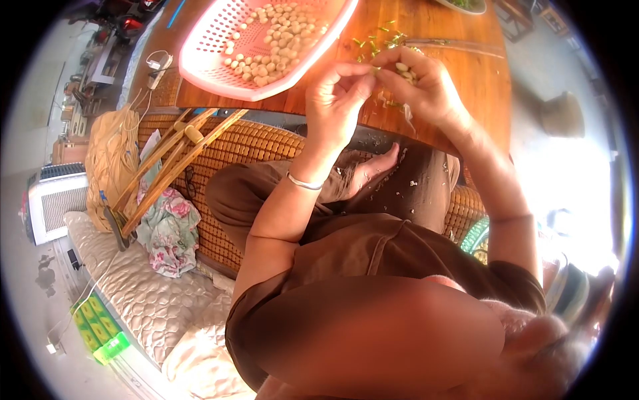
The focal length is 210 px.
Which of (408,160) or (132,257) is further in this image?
(132,257)

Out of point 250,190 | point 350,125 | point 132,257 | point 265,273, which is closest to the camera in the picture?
point 350,125

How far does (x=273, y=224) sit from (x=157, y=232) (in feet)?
1.98

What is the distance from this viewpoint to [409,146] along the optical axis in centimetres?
47.5

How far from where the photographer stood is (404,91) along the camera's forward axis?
0.598 ft

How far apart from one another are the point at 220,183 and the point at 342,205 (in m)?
0.31

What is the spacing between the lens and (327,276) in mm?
251

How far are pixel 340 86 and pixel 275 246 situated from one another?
0.866ft

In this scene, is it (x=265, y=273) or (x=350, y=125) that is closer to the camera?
(x=350, y=125)

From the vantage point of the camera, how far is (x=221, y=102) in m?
0.32

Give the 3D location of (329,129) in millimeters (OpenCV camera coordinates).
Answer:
(21, -91, 229)

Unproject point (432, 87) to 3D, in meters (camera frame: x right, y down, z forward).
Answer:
(0.129, -0.127, 0.163)

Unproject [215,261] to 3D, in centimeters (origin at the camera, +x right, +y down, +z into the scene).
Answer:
(-35.7, 20.0, 68.0)

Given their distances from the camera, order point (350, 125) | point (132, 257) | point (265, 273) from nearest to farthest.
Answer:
point (350, 125) → point (265, 273) → point (132, 257)

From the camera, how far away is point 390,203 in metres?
0.45

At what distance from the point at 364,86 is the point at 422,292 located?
254 mm

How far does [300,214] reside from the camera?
34.1 centimetres

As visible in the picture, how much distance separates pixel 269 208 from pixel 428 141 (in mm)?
279

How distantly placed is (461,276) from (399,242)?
0.11 meters

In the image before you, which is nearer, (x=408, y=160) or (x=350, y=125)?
(x=350, y=125)

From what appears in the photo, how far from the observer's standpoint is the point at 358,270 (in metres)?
0.25

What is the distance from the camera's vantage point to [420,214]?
0.41 meters

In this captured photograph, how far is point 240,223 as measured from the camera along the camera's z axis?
0.43 meters
